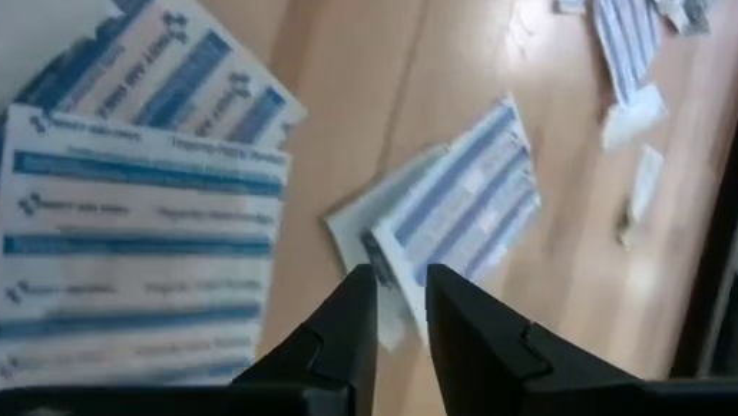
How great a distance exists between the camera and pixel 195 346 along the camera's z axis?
0.115 m

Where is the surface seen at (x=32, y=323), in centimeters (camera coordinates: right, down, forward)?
(-6.7, 2.3, 9.2)

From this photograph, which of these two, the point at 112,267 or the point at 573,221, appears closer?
the point at 112,267

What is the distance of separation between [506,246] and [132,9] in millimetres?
156

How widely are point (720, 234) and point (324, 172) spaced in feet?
1.253

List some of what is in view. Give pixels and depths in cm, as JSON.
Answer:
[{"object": "blue-striped strip", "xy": [463, 205], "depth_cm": 17.2}]

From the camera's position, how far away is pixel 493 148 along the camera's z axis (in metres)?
0.179

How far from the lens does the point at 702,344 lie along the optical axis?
0.368 m

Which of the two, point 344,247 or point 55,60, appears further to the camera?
point 344,247

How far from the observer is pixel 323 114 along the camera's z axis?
0.128m

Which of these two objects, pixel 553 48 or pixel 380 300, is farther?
pixel 553 48

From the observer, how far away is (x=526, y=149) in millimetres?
193

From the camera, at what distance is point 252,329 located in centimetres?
12.5

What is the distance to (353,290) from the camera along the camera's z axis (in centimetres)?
8.9

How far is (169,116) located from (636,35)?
0.237 metres

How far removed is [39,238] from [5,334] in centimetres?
2.0

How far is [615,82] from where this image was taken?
0.747 feet

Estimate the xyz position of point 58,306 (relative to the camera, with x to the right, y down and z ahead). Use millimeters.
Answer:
(-64, 20, 95)
